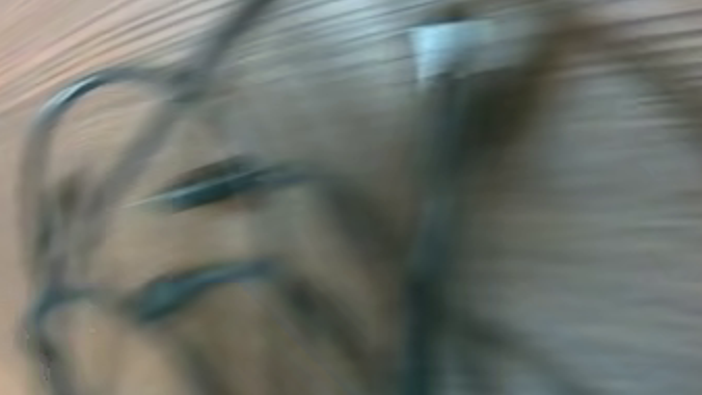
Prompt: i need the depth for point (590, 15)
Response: Its depth is about 10.4 cm.

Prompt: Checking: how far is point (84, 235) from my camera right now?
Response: 25.7 cm or so.

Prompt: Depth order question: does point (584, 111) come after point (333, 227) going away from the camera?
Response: no

